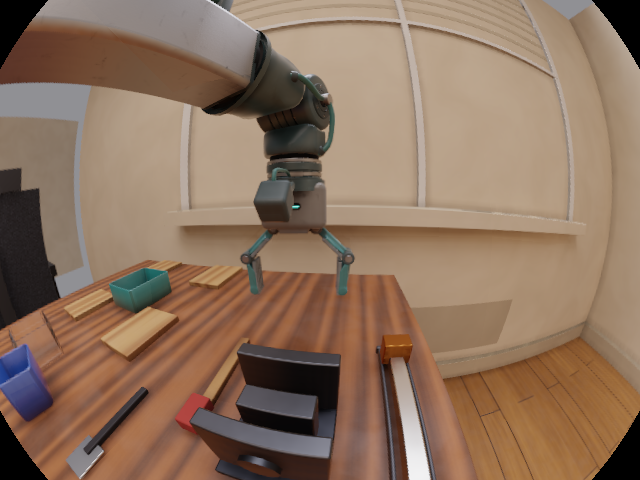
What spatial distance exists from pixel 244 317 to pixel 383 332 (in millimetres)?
232

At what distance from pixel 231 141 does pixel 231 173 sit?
0.450ft

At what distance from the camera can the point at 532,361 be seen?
2.457 ft

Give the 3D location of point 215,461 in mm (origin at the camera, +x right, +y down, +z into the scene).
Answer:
(-88, 188, 100)

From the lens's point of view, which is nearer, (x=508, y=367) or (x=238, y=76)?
(x=238, y=76)

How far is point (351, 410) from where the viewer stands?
17.1cm

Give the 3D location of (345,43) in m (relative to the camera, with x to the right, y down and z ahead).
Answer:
(0.105, -0.810, 0.639)

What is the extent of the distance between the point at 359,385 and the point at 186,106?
3.844 feet

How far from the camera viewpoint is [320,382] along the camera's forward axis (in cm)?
15.8

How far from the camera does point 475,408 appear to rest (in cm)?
62.7

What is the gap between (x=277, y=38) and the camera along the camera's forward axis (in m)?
0.66

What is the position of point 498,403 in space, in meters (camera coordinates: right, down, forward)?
(0.880, 0.806, 0.596)

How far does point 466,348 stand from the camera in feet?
2.81

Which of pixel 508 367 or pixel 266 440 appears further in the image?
pixel 508 367

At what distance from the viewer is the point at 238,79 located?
0.11 meters

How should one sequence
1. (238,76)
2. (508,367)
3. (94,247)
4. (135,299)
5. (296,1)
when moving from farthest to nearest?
1. (94,247)
2. (508,367)
3. (296,1)
4. (135,299)
5. (238,76)

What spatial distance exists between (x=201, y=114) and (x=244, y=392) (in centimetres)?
105.7

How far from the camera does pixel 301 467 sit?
0.08 meters

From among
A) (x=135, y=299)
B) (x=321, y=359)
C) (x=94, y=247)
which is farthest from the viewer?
(x=94, y=247)

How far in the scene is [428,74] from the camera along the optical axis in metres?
0.63

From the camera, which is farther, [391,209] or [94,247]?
[94,247]

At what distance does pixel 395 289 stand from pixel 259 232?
593 millimetres

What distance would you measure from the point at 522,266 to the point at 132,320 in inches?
54.76
